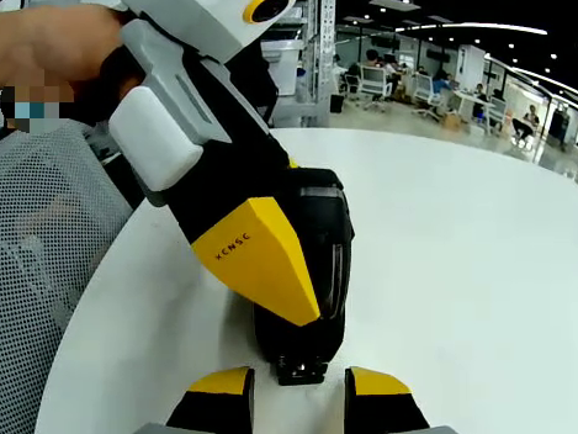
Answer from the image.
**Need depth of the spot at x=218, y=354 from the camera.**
I'd estimate 137 millimeters.

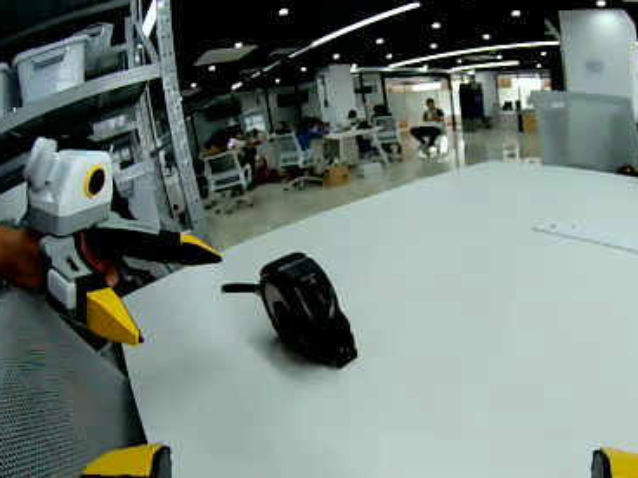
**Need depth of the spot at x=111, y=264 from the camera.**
I'd estimate 303 millimeters.

